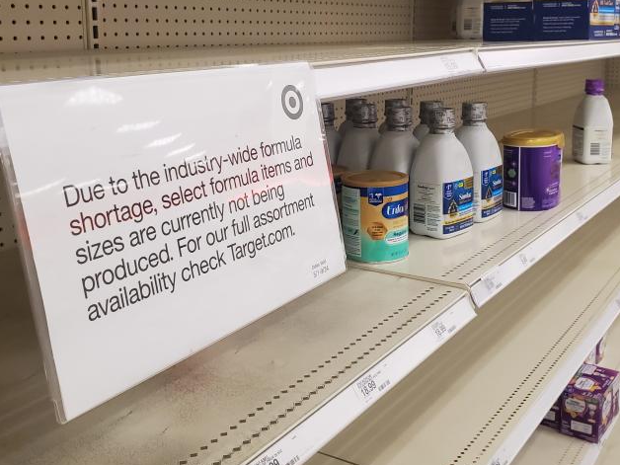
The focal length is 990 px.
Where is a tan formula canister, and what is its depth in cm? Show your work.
Pixel: (375, 215)
Endpoints: (373, 171), (376, 262)
Apparent size = sqrt((376 - 373)^2 + (262 - 171)^2) = 91 px
Real size: about 15.2 cm
Depth = focal length * real size / apparent size = 990 * 15.2 / 91 = 165.4 cm
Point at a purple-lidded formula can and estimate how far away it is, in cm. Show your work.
Pixel: (532, 169)
Endpoints: (528, 209), (535, 129)
Apparent size = sqrt((535 - 528)^2 + (209 - 129)^2) = 80 px
Real size: about 16.4 cm
Depth = focal length * real size / apparent size = 990 * 16.4 / 80 = 202.9 cm
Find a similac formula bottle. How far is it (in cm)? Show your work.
Pixel: (441, 182)
Endpoints: (440, 237), (442, 108)
Apparent size = sqrt((442 - 440)^2 + (237 - 108)^2) = 129 px
Real size: about 23.2 cm
Depth = focal length * real size / apparent size = 990 * 23.2 / 129 = 178.0 cm
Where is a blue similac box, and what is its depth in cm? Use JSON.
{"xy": [579, 4], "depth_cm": 225.0}
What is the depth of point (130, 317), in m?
1.129
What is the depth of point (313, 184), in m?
1.326
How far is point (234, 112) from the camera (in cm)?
123.0
